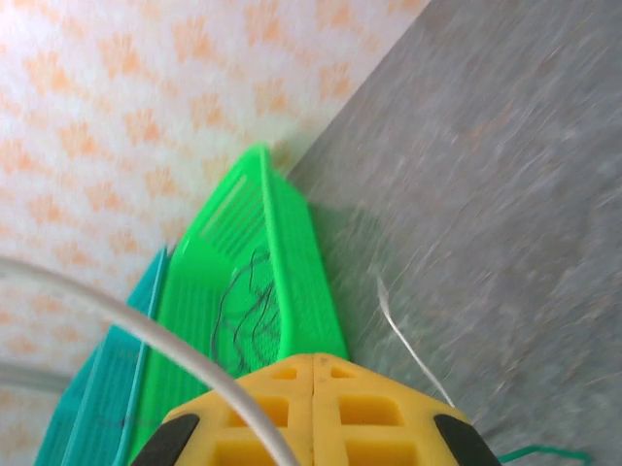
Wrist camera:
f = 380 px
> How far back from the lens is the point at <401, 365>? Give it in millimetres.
~289 millimetres.
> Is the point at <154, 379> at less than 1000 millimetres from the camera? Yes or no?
Yes.
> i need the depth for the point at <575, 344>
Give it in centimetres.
~20.6 centimetres.
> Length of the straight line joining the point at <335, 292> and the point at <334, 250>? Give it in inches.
~2.1 inches.
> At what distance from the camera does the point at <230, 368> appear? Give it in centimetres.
~47.6 centimetres.
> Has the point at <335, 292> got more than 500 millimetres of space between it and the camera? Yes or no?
No.
